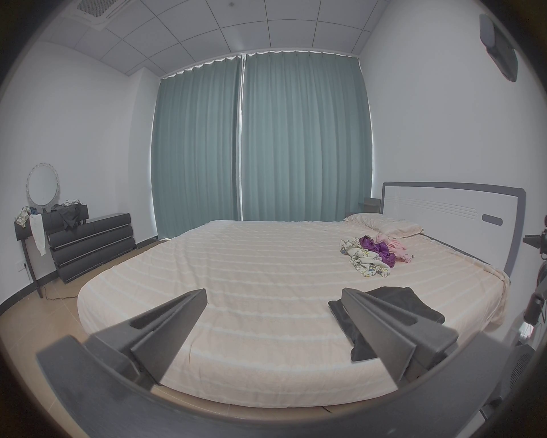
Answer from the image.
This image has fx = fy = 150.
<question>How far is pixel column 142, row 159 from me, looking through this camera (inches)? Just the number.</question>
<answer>67.0</answer>
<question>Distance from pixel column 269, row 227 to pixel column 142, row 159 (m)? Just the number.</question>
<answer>2.221</answer>
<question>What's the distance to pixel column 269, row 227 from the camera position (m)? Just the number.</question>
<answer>1.347</answer>
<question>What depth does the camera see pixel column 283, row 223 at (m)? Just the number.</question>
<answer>1.485</answer>
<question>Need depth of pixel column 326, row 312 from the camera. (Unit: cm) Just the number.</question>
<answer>37.3</answer>
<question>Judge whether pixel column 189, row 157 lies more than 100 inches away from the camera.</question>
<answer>nope</answer>
